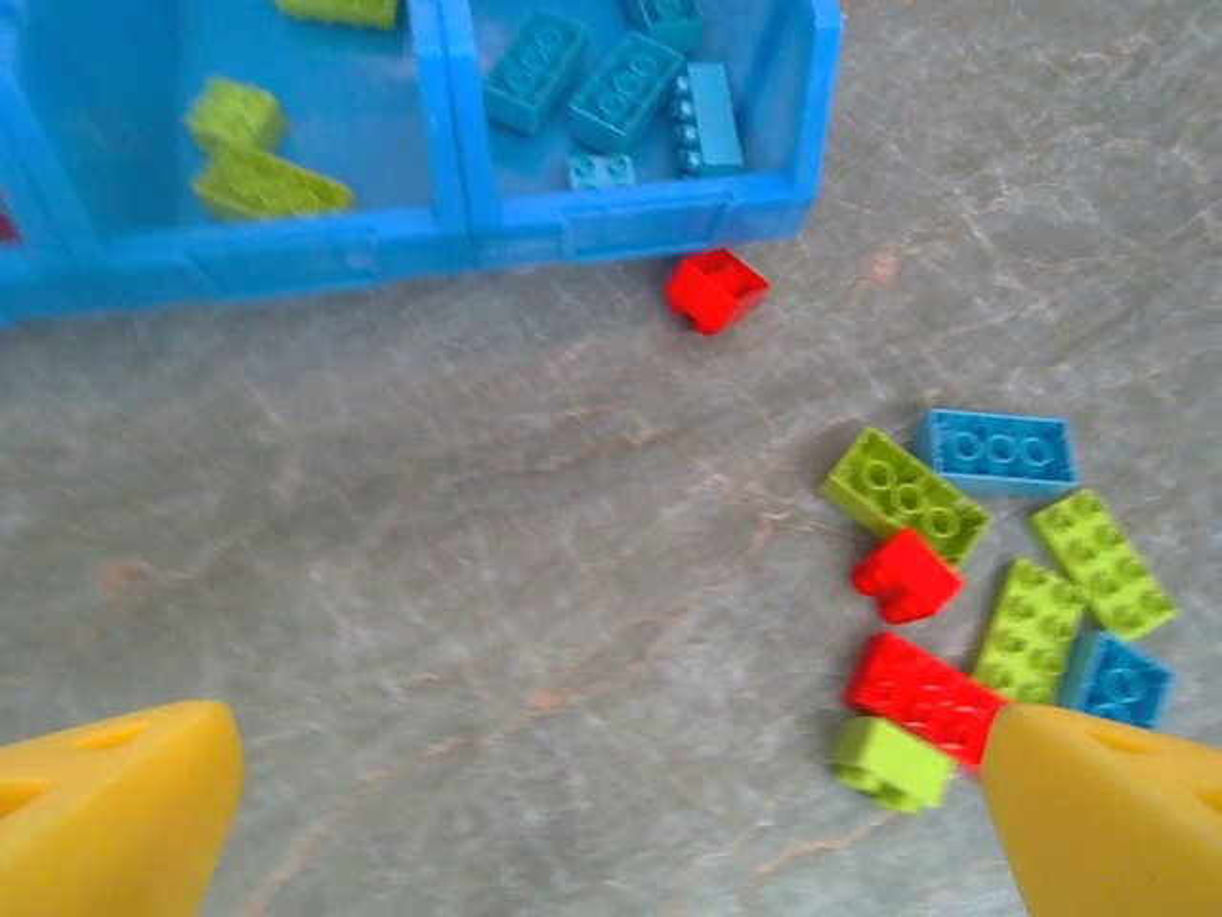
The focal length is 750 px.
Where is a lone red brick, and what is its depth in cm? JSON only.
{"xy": [716, 291], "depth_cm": 33.2}
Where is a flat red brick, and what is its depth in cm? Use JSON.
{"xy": [927, 692], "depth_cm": 29.4}
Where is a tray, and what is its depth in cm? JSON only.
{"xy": [287, 258], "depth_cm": 30.8}
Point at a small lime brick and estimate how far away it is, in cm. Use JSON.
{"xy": [890, 761], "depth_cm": 27.2}
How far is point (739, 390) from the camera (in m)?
0.35
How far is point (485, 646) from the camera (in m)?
0.31
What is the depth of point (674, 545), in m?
0.33
